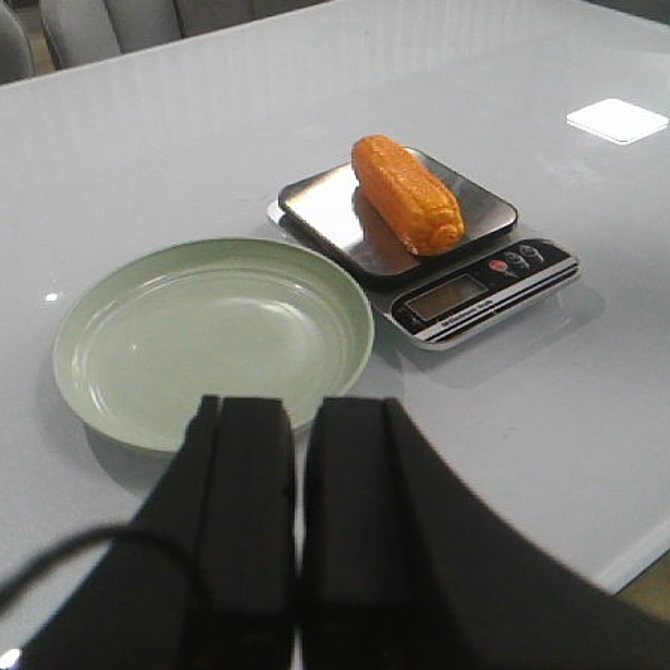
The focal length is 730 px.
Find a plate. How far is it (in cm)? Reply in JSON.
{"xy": [225, 317], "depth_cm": 49.8}
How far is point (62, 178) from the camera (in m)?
0.678
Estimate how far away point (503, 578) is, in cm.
6.9
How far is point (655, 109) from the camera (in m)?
0.730
